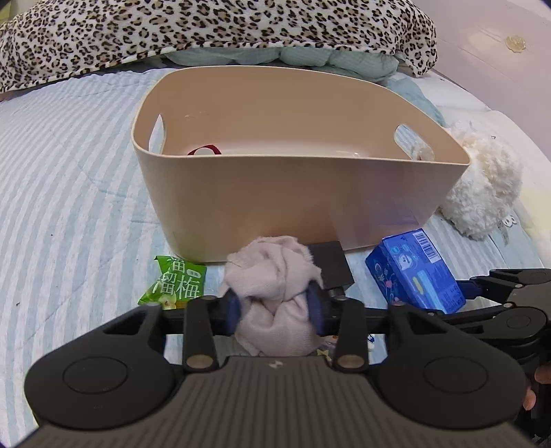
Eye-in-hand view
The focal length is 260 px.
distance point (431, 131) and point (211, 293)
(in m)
0.293m

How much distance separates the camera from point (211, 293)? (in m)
0.197m

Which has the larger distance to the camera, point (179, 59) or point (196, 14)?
point (179, 59)

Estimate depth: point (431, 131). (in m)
0.251m

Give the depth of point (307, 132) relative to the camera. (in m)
0.347m

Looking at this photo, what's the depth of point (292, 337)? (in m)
0.125m

